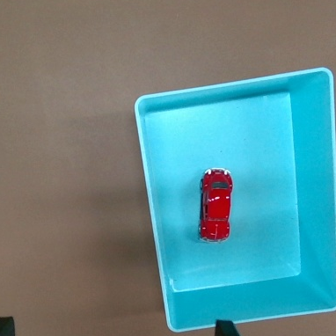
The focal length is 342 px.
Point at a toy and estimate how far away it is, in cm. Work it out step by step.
Pixel: (216, 206)
Edge pixels: (214, 241), (217, 168)
Apparent size = √((217 − 214)² + (241 − 168)²) = 73 px
True size ≈ 11.0 cm
Depth = focal length × true size / apparent size = 342 × 11.0 / 73 = 51.5 cm
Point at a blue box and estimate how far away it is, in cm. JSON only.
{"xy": [319, 194], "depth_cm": 46.6}
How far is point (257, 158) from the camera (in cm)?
52.3
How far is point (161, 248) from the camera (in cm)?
54.0
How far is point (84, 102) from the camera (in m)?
0.511
